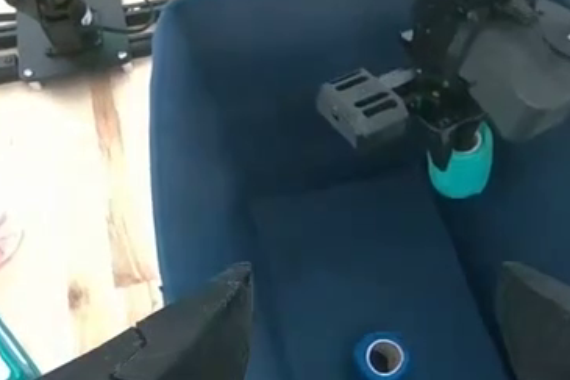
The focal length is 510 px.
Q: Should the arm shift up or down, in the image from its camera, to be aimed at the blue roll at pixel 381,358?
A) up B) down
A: B
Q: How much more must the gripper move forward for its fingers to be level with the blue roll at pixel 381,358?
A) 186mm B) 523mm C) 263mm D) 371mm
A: C
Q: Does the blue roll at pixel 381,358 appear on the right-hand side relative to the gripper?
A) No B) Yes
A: B
